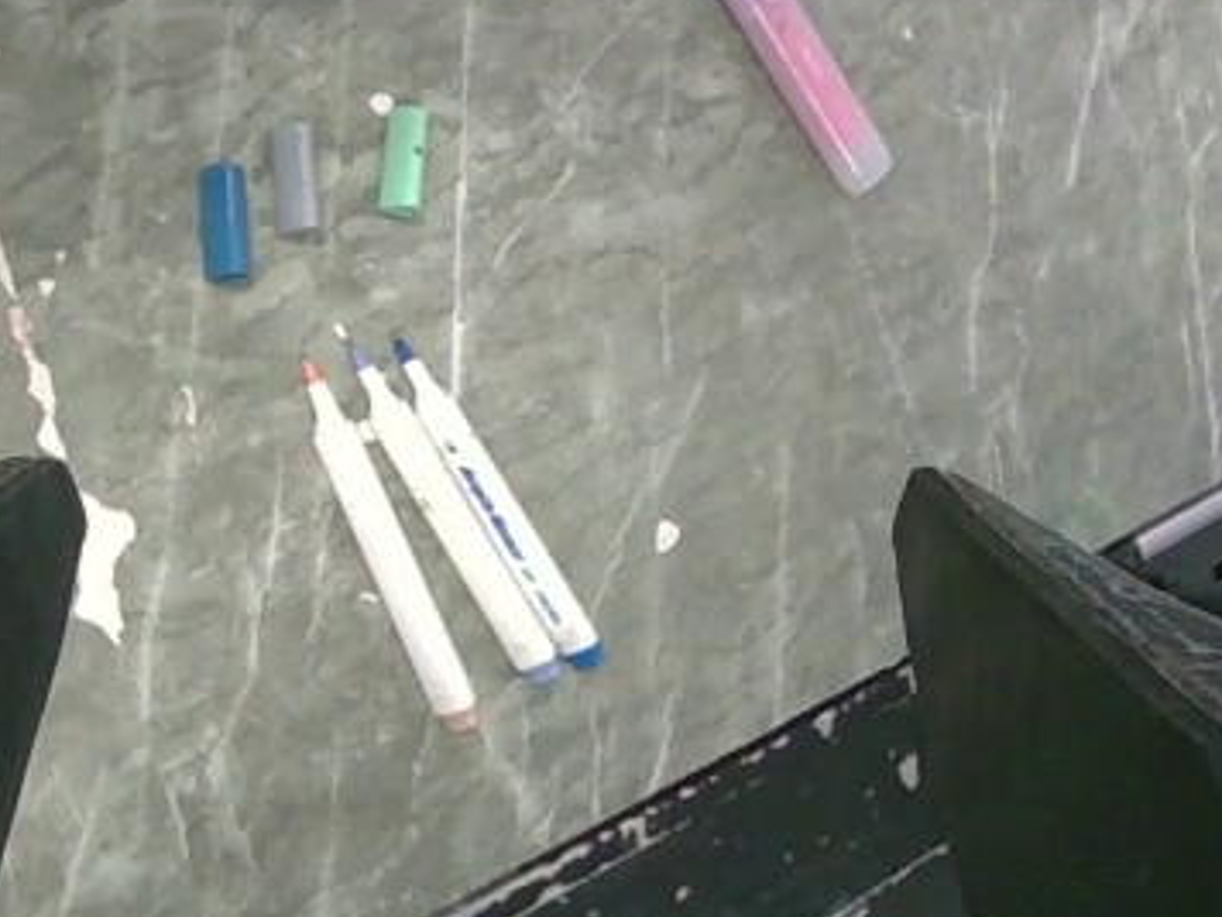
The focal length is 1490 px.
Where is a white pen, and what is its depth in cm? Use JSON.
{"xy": [362, 496], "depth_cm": 40.8}
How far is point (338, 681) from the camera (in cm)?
40.5
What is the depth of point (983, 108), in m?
0.572
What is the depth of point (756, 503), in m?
0.488
